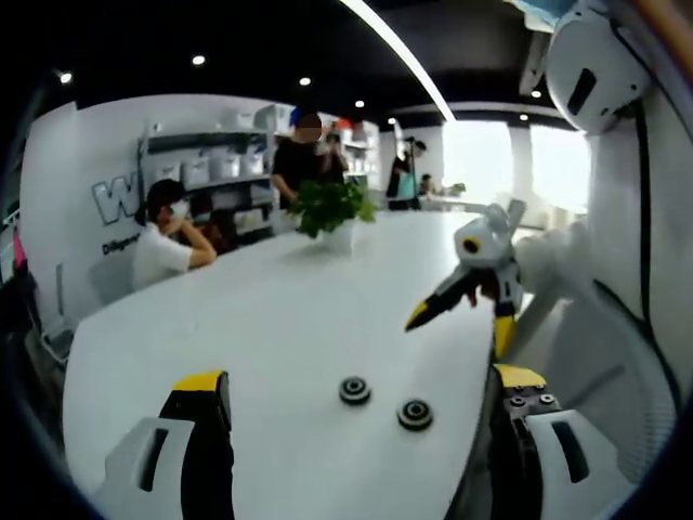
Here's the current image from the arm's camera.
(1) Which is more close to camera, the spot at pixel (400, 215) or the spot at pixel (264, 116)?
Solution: spot at pixel (400, 215)
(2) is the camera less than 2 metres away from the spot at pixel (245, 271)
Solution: yes
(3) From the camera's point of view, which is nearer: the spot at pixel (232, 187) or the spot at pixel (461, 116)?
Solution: spot at pixel (232, 187)
